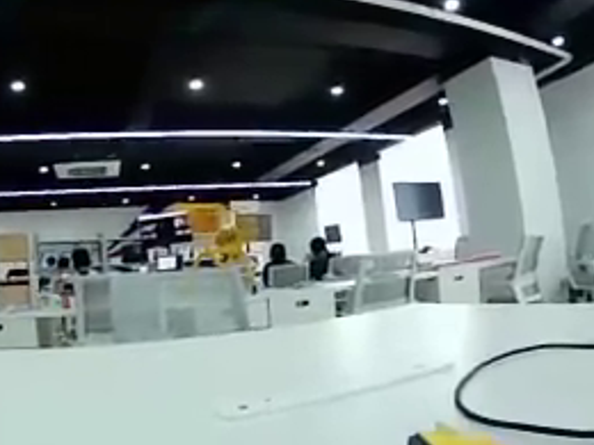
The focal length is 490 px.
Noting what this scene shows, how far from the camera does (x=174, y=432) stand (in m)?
0.41

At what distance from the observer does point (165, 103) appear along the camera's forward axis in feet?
16.08

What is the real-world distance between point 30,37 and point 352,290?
3073 mm

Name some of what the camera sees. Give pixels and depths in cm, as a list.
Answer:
- flat white strip (316, 398): 50.2 cm
- white desk (99, 418): 44.4 cm

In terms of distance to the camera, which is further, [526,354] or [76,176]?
[76,176]

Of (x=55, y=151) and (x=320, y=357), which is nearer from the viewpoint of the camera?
(x=320, y=357)

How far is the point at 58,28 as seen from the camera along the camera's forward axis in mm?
3195

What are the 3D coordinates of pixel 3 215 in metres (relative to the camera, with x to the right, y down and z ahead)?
(-3.390, -0.059, 4.873)

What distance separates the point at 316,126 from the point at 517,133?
2707 mm

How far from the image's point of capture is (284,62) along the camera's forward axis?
14.600ft

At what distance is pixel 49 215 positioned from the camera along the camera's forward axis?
510.4cm

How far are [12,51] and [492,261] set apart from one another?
416.7cm

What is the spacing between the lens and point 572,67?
474.7 centimetres

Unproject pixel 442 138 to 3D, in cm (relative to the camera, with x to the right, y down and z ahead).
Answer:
(198.3, -108.7, 622.0)

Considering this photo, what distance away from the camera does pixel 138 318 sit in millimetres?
1434

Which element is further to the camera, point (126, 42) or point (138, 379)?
point (126, 42)

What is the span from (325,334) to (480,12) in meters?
3.96

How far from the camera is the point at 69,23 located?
318.4 centimetres
